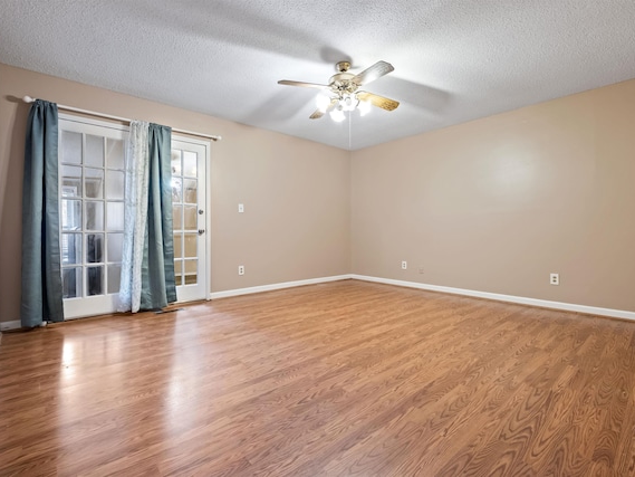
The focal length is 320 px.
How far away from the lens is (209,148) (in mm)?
4168

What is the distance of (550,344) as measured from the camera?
244 centimetres

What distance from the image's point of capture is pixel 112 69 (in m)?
2.99

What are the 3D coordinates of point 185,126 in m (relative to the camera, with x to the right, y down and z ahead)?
(-1.60, -1.36, 3.96)

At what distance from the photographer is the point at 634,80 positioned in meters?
2.99

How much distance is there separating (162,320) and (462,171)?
4.07 meters

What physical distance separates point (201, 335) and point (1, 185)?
7.22ft

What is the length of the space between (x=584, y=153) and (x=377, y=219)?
2.85 meters

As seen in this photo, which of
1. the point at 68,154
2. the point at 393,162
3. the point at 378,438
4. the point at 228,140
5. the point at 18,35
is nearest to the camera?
the point at 378,438

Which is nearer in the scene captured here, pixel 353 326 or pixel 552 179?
pixel 353 326

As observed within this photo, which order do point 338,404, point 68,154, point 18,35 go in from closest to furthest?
point 338,404 < point 18,35 < point 68,154

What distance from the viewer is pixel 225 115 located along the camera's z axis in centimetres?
414

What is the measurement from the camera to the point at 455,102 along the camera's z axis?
3591 mm

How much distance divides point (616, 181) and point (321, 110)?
9.85ft

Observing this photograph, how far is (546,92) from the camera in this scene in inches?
130

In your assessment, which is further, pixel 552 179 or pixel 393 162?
pixel 393 162

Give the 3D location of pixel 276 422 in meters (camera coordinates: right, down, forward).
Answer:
(-0.19, 0.84, 1.48)

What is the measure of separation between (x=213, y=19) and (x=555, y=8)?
2.30m

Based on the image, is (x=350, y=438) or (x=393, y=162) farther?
(x=393, y=162)

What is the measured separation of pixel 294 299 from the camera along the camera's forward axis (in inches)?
163

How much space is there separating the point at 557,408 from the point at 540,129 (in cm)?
323

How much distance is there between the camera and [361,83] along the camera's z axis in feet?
8.78

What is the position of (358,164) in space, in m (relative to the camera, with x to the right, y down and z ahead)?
(0.75, -1.33, 5.76)
